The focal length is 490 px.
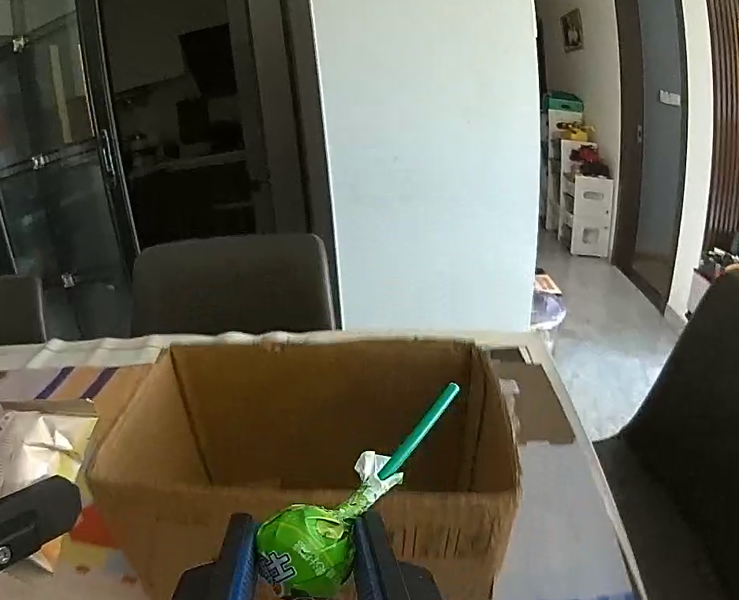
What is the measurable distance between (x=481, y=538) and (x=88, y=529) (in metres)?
0.357

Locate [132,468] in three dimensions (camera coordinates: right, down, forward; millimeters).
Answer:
(-150, 104, 269)

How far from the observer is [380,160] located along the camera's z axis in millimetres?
1348

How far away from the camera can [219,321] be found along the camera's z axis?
2.661ft

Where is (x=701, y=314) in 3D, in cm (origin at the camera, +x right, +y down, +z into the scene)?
(53.0, -0.7, 64.4)

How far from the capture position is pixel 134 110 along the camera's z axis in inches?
113.10

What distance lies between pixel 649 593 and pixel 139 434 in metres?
0.663

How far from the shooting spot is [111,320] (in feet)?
5.884

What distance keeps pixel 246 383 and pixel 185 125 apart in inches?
120.54

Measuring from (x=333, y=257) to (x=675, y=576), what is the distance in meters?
1.211

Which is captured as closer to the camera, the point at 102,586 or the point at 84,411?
the point at 84,411

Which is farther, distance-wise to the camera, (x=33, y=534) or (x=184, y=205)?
(x=184, y=205)

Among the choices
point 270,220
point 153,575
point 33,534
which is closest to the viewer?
point 33,534

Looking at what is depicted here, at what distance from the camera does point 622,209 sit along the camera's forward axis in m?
3.187

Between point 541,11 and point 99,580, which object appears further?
point 541,11

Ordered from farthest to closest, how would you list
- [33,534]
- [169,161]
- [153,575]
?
[169,161], [153,575], [33,534]

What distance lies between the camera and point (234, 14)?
1418 millimetres

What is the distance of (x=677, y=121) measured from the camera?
2762mm

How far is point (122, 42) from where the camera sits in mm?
2487

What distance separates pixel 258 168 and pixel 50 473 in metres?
1.623

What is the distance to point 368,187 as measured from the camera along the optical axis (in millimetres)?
1380

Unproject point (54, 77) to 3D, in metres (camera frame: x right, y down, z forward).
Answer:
(-1.089, -0.892, 1.383)

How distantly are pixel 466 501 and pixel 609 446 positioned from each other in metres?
0.719
